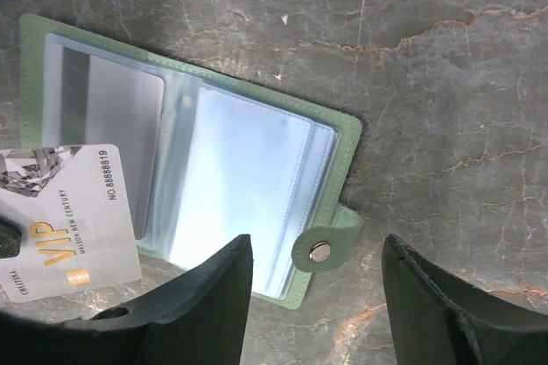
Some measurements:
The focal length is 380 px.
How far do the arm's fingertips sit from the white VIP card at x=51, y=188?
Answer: 10.3 centimeters
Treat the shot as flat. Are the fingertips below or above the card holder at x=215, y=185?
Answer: Below
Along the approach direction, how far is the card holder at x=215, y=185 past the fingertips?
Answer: 3.8 centimeters
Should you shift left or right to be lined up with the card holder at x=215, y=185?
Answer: Left
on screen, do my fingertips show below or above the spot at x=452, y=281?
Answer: Above
